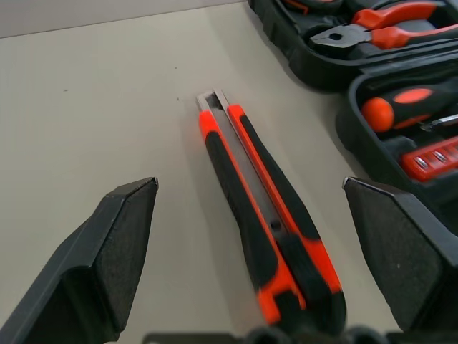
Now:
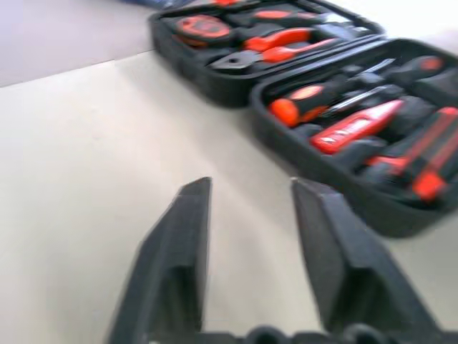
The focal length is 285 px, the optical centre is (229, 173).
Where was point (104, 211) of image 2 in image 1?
[174, 184]
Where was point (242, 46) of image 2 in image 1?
[348, 18]
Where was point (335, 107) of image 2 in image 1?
[440, 119]
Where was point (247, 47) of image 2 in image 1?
[355, 21]
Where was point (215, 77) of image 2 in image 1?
[311, 55]
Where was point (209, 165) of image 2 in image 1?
[282, 157]
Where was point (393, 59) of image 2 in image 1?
out of view
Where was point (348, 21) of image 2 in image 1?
out of view
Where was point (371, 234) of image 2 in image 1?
on the gripper
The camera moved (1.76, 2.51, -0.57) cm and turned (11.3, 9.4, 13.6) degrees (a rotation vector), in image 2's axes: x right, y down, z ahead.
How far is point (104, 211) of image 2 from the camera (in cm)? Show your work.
In image 1: (174, 184)
Lens distortion: small
Corrected for the turn = (174, 184) rotated by (-11.3, -9.4, -13.6) degrees = (133, 263)
Parallax in y = 263 - 211 = 52 px
Pixels from centre = 263 - 173 = 90 px
Depth = (focal length * move down - pixels from centre * move ahead) / parallax = (285 * 2.51 - 90 * (-0.57)) / 52 = (715.35 - (-51.3)) / 52 = 766.65 / 52 = 14.7 cm
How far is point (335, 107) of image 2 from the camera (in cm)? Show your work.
In image 1: (440, 119)
Lens distortion: small
Corrected for the turn = (440, 119) rotated by (-11.3, -9.4, -13.6) degrees = (361, 141)
Parallax in y = 141 - 107 = 34 px
Pixels from centre = 141 - 173 = -32 px
Depth = (focal length * move down - pixels from centre * move ahead) / parallax = (285 * 2.51 - (-32) * (-0.57)) / 34 = (715.35 - 18.24) / 34 = 697.11 / 34 = 20.5 cm
